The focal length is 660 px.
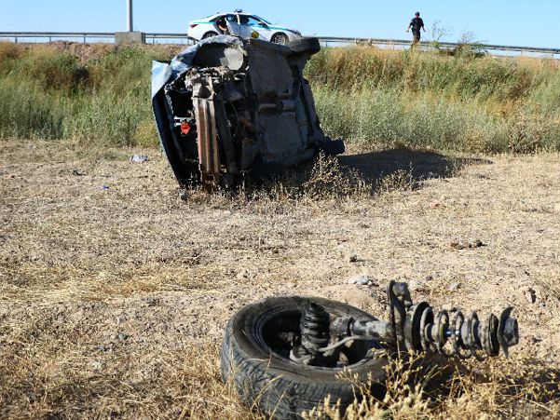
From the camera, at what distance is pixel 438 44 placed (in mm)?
18810

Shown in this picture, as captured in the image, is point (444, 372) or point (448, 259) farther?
point (448, 259)

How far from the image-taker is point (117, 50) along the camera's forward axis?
22.6 meters

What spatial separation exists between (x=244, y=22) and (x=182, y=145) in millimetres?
13472

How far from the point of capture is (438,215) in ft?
23.1

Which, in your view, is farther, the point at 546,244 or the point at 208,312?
the point at 546,244

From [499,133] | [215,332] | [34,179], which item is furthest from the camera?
[499,133]

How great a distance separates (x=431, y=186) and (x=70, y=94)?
1251cm

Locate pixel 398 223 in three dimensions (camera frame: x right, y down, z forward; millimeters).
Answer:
(1204, 133, 6697)

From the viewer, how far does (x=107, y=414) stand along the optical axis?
316cm

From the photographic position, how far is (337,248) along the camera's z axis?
5.75 m

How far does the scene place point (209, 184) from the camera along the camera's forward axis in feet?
24.7

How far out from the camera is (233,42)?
24.8 feet

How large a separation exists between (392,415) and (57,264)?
3.33 m

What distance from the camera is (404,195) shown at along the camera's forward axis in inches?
318

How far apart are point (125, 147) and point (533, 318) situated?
8788 mm

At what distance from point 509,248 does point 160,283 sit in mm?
3002

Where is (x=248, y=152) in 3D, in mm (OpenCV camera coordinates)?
(-363, -664, 7610)

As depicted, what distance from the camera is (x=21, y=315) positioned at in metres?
4.17

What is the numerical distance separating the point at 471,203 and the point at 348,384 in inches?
205

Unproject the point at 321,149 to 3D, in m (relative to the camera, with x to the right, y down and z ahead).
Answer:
(0.60, -0.87, 9.44)

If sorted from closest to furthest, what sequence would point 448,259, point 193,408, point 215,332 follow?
point 193,408
point 215,332
point 448,259
